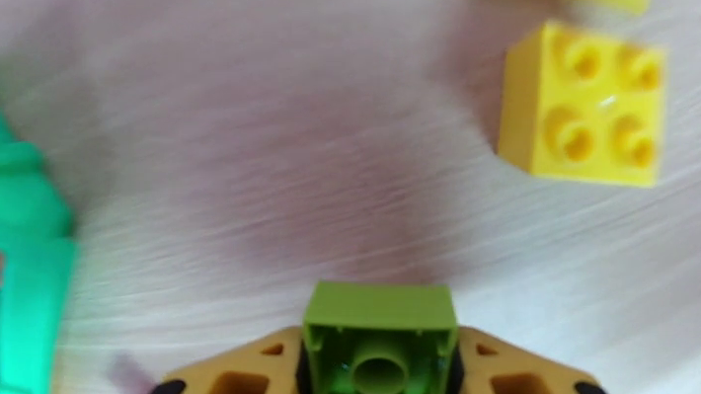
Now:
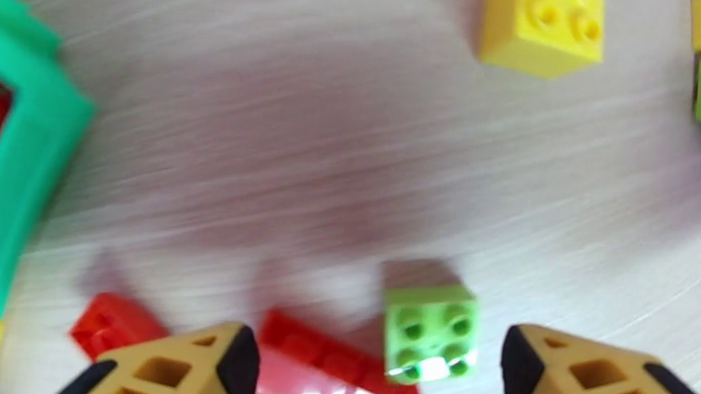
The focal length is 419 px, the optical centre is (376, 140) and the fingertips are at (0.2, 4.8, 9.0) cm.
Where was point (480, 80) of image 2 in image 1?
[498, 181]
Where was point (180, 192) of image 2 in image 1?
[182, 310]
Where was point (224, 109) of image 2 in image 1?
[208, 232]
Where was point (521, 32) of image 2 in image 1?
[540, 171]
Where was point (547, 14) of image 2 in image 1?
[577, 137]
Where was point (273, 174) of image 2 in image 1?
[270, 298]
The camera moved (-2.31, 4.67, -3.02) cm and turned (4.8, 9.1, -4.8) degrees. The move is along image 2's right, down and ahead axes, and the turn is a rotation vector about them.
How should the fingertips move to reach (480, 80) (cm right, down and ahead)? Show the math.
Same point in image 1: (498, 181)
Lens distortion: small
Without the rotation = (498, 181) rotated by (-4.8, -9.1, 4.8) degrees = (424, 222)
Shift in y = 222 - 80 = 142 px
Pixels from centre = 222 - 140 = 82 px
Depth = (focal length * move down - pixels from centre * move ahead) / shift = (419 * 4.67 - 82 * (-3.02)) / 142 = (1956.73 - (-247.64)) / 142 = 2204.37 / 142 = 15.5 cm
Right of the camera = (x - centre x) * depth / focal length = (480 - 376) * 15.5 / 419 = 3.8 cm
Down from the camera = (y - centre y) * depth / focal length = (80 - 140) * 15.5 / 419 = -2.2 cm
Offset = (right, down, depth) - fingertips = (3.8, -2.2, 15.5) - (0.2, 4.8, 9.0) = (3.6, -7.0, 6.5) cm
Is that point where the fingertips would close? no
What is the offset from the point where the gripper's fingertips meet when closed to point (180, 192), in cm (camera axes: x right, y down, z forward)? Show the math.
Same point in image 1: (182, 310)
Lens distortion: too large to triangulate
Depth by eye: about 14.2 cm
Right of the camera: about -7.3 cm
Down from the camera: about 1.9 cm
Offset = (right, down, depth) - fingertips = (-7.3, 1.9, 14.2) - (0.2, 4.8, 9.0) = (-7.5, -2.9, 5.2) cm
Is that point where the fingertips would close? no
